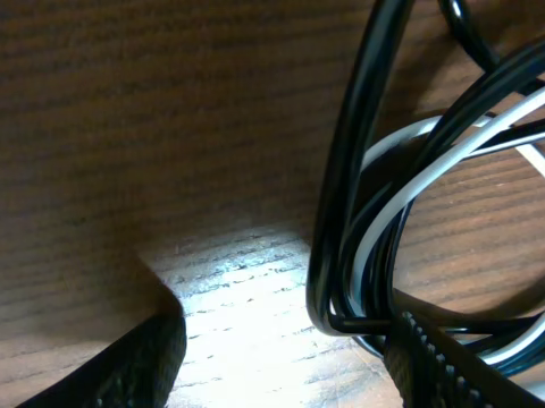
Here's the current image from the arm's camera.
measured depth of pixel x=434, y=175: 8.5 cm.
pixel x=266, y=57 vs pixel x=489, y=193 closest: Pixel x=266, y=57.
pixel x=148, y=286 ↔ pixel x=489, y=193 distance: 9.4 cm.
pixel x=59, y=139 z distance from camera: 7.2 cm.
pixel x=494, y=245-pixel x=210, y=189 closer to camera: Pixel x=210, y=189.
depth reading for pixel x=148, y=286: 8.9 cm.
